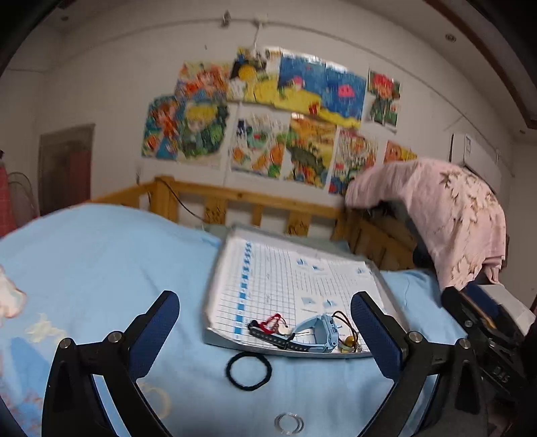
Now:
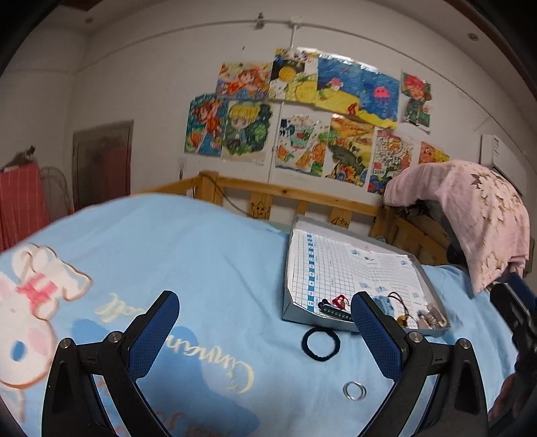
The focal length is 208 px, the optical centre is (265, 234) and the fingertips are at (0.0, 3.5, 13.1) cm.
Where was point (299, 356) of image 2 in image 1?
[222, 385]
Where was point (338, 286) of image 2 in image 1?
[275, 303]
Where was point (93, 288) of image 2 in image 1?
[27, 306]
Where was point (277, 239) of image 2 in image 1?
[209, 250]
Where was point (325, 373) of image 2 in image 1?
[252, 404]
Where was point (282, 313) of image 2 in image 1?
[203, 336]
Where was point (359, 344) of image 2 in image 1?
[296, 371]
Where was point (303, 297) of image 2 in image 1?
[230, 317]
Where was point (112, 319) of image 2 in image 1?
[40, 339]
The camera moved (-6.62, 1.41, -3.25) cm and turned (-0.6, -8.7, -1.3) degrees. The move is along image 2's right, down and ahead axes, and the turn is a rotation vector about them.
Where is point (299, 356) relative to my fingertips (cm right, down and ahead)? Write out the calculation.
In image 1: (222, 385)
Lens distortion: too large to triangulate
Depth ≈ 22.2 cm
Right of the camera ≈ 4.2 cm
Down from the camera ≈ 15.0 cm
From the fingertips = (right, down, depth) - fingertips = (4.2, 15.0, 22.2) - (0.0, 3.5, 13.1) = (4.2, 11.5, 9.1) cm
Would closing now pinch that exact spot? no
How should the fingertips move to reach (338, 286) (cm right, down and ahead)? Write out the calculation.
In image 1: (275, 303)
Lens distortion: too large to triangulate
Depth ≈ 32.9 cm
Right of the camera ≈ 12.5 cm
Down from the camera ≈ 8.8 cm
From the fingertips = (right, down, depth) - fingertips = (12.5, 8.8, 32.9) - (0.0, 3.5, 13.1) = (12.5, 5.3, 19.8) cm
Would closing now pinch that exact spot? no
